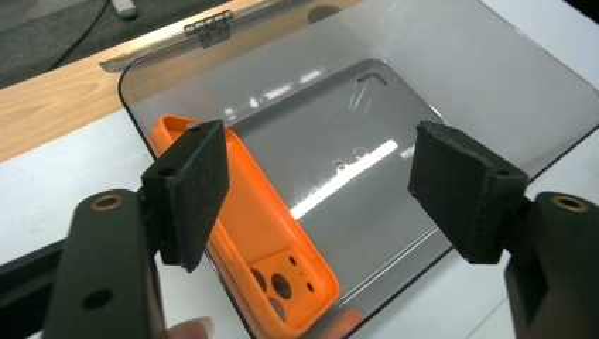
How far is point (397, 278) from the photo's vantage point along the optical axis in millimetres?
219

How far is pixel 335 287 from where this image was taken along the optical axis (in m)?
0.202

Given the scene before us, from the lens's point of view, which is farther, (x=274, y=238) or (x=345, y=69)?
(x=345, y=69)

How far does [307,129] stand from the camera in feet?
0.876

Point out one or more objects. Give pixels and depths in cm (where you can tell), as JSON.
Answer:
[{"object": "clear box", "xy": [495, 78]}, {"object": "orange phone case", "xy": [269, 233], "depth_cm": 21.1}]

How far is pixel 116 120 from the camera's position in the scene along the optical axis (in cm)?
26.1

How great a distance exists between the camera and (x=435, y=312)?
0.694 feet

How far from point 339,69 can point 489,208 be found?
24.4cm

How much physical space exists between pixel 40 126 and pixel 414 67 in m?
0.347

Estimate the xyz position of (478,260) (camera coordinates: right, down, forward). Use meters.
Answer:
(0.050, 0.026, 0.085)

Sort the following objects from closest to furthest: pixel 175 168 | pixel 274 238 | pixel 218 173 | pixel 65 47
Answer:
1. pixel 175 168
2. pixel 218 173
3. pixel 274 238
4. pixel 65 47

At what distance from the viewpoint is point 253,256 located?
18.9 centimetres

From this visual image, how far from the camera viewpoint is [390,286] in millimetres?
217

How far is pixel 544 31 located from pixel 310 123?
294 millimetres

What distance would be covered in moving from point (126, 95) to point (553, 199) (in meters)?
0.180

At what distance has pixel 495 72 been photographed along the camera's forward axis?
0.720 feet

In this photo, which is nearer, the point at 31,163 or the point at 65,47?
the point at 31,163

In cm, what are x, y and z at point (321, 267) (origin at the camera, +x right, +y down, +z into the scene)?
(1.5, 6.7, 20.9)
